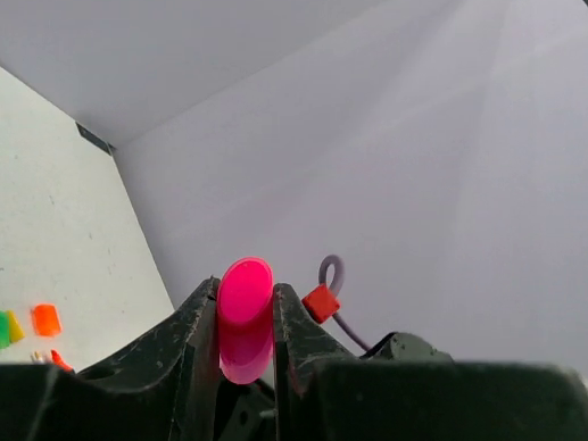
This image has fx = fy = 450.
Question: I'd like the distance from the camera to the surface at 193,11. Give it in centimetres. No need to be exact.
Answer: 74 centimetres.

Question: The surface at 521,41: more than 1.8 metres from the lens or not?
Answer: Nope.

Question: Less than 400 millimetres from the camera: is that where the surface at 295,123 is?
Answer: Nope.

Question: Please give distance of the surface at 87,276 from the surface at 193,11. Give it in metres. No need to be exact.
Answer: 0.46 metres.

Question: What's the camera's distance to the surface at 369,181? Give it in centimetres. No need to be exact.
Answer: 87 centimetres.

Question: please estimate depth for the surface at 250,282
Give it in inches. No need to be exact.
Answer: 5 inches.

